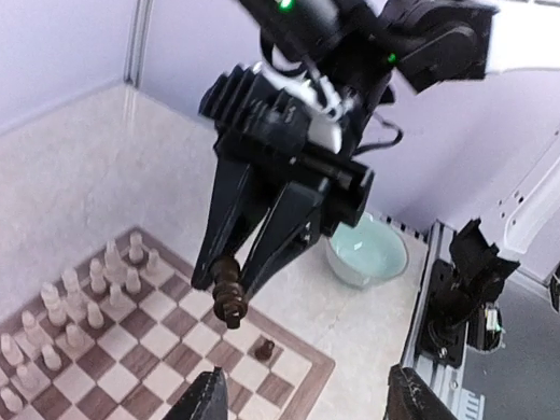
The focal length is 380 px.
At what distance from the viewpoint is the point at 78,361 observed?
11.92 inches

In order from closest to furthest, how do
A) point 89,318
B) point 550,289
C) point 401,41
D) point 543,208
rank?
point 401,41, point 89,318, point 543,208, point 550,289

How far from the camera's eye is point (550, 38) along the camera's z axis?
0.229 metres

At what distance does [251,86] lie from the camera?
133mm

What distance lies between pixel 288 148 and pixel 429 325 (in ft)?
1.358

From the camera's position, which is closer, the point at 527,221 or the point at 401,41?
the point at 401,41

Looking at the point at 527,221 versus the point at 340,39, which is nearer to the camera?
the point at 340,39

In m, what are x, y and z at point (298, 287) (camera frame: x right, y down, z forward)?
(0.024, 0.099, 0.483)

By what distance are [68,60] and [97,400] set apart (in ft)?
2.024

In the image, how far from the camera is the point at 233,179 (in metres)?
0.209

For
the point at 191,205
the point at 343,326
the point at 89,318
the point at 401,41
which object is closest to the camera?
the point at 401,41

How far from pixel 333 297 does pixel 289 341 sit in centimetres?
11.6

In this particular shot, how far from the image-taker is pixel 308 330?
0.437 metres

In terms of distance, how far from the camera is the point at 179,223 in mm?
507

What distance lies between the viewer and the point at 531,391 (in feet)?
1.395

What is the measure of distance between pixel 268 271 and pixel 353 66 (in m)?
0.147

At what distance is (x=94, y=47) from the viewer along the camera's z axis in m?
0.665

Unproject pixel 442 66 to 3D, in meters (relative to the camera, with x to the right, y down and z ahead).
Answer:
(0.106, -0.095, 0.223)

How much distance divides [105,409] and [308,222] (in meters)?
0.250

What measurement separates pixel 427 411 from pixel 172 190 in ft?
1.719

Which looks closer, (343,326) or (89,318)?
(89,318)

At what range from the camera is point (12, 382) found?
0.262 m

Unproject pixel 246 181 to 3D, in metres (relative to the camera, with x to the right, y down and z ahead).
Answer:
(-0.019, -0.016, 0.209)
